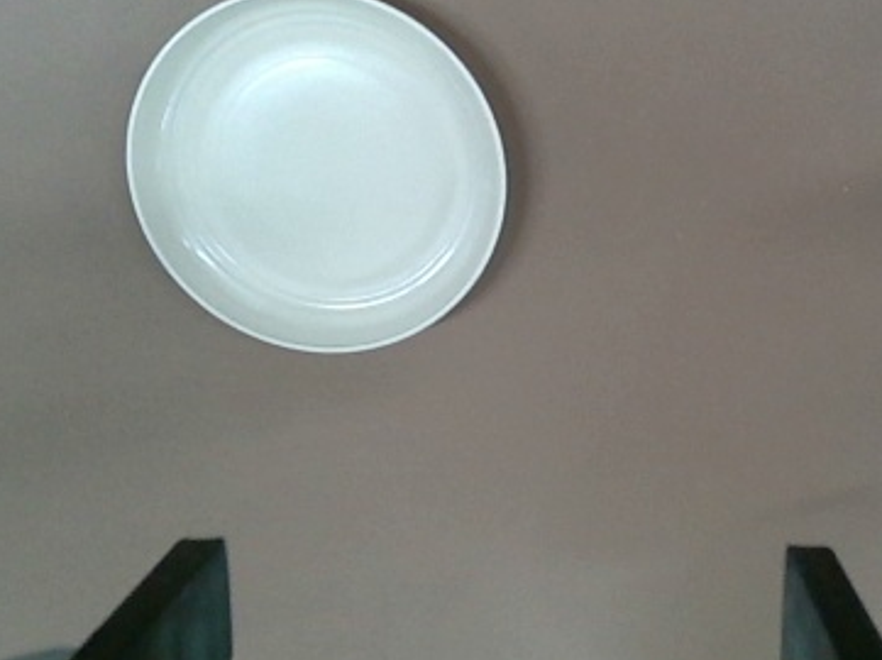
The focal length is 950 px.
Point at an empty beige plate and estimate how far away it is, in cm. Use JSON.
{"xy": [318, 167], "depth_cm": 51.0}
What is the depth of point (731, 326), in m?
0.538
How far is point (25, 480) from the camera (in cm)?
58.5
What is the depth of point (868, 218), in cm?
51.6
